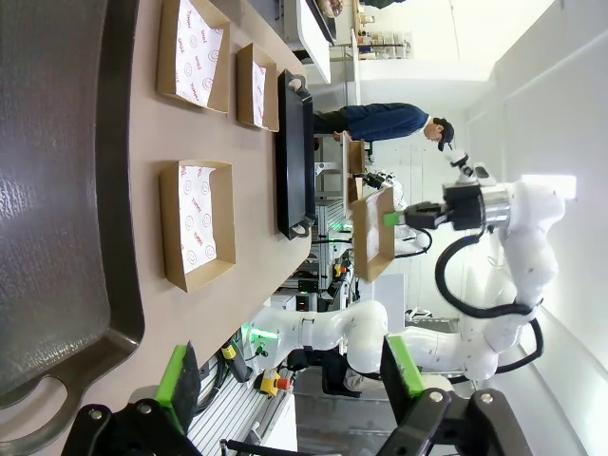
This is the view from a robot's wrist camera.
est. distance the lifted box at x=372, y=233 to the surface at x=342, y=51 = 397 cm
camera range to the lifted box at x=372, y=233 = 56 cm
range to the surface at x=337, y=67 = 384 cm
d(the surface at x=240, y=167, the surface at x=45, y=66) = 41 cm
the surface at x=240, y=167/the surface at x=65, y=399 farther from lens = The surface at x=240, y=167
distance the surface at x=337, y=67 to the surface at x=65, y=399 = 429 cm
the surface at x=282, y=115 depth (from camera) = 75 cm
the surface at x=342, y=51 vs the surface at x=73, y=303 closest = The surface at x=73, y=303
